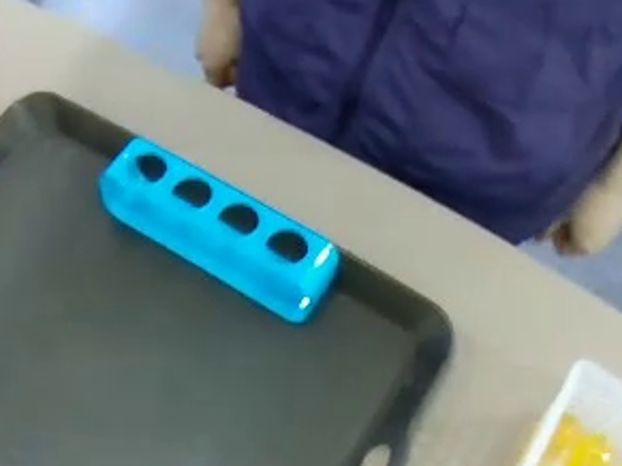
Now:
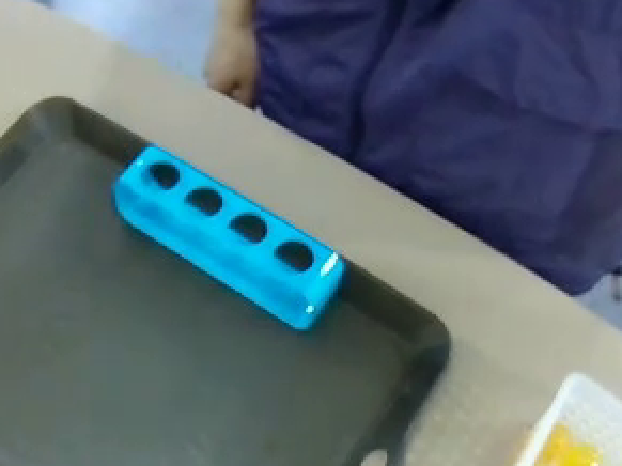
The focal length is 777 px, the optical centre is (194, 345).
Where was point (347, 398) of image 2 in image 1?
[346, 393]
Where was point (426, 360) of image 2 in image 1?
[428, 351]
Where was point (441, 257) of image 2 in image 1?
[440, 245]
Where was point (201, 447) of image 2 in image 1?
[197, 448]
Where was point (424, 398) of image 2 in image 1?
[426, 391]
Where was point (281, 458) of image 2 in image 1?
[279, 457]
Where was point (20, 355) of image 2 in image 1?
[7, 358]
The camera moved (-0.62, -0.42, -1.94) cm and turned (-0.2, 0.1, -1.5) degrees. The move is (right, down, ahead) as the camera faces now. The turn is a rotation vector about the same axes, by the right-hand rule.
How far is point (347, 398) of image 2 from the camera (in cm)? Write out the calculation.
Match in image 1: (346, 393)
Lens distortion: small
Without the rotation = (346, 393) rotated by (0.2, -0.1, 1.5) degrees = (343, 394)
Shift in x = 343 - 347 = -4 px, too small to triangulate
Depth by eye ~ 54.2 cm
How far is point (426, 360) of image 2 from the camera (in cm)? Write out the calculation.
Match in image 1: (428, 351)
Lens distortion: too large to triangulate
Depth by eye ~ 53.7 cm
